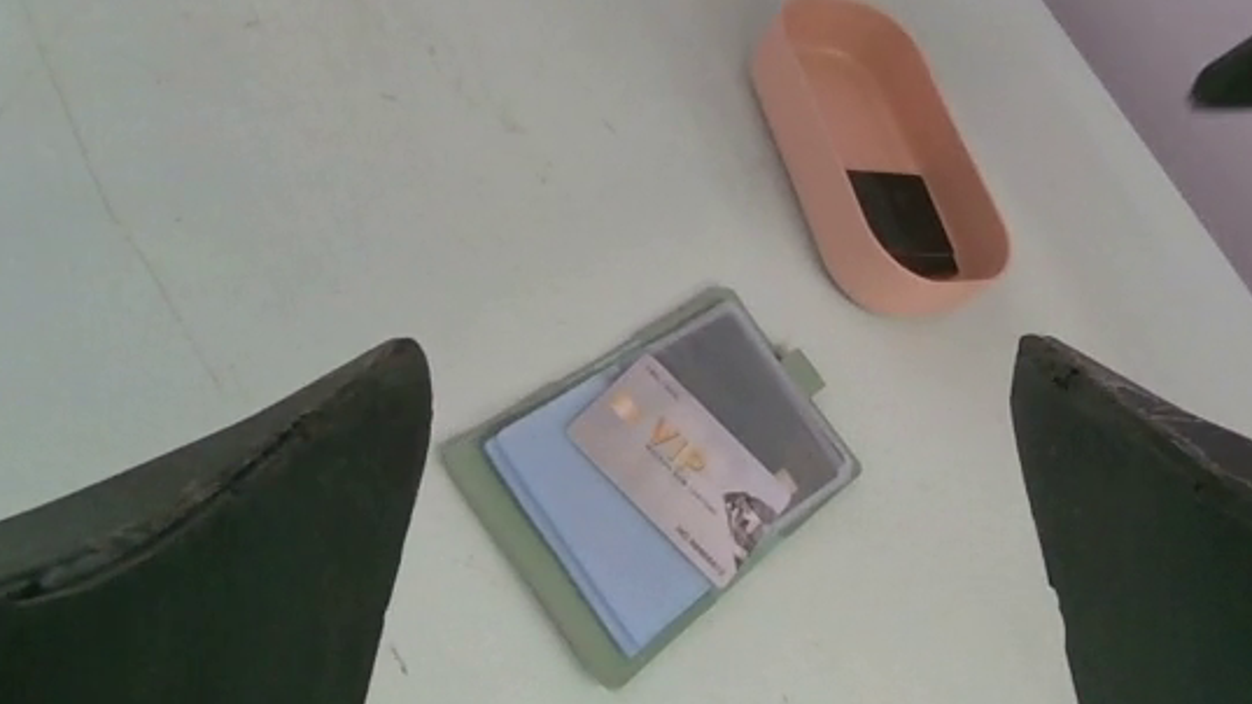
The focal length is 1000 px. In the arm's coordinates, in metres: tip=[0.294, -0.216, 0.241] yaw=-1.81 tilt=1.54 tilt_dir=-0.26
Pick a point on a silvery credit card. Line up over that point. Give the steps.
Silvery credit card: pixel (646, 434)
Where the gripper would land: (376, 700)
Offset right in the picture ~ 0.085 m
Offset up in the picture ~ 0.108 m
Picture right, in the arm's axes = (cos(yaw), sin(yaw)) = (cos(-1.81), sin(-1.81)) = (-0.237, -0.972)
Picture up, in the arm's axes = (-sin(yaw), cos(yaw)) = (0.972, -0.237)
Move = offset right * picture right + offset up * picture up = 0.085 * (-0.237, -0.972) + 0.108 * (0.972, -0.237) = (0.085, -0.108) m
Goal = tip + move = (0.294, -0.216) + (0.085, -0.108) = (0.379, -0.324) m
Distance to move = sqrt(0.085**2 + (-0.108)**2) = 0.137 m
Lined up to begin with (within 0.02 m)? 0.137 >= 0.02, so no
